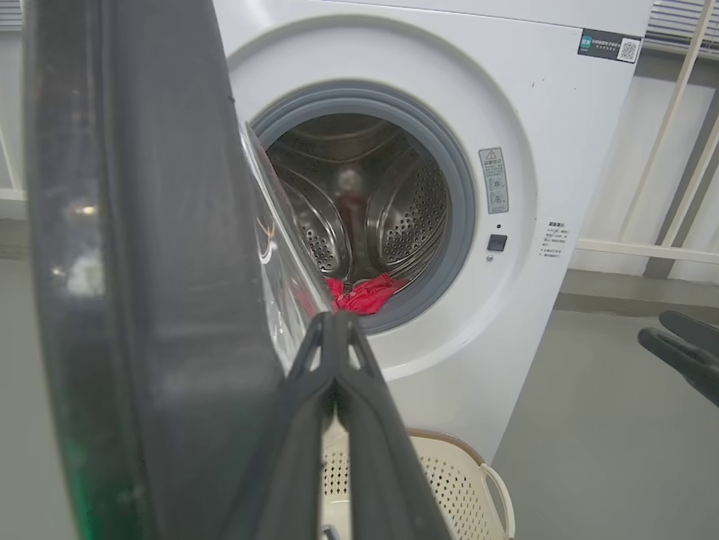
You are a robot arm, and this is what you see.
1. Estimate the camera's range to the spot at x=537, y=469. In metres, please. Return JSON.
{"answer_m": 0.73}
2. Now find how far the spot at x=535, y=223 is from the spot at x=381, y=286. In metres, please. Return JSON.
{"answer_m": 0.25}
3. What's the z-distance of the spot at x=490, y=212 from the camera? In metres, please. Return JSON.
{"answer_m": 0.49}
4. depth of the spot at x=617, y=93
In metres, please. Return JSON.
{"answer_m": 0.42}
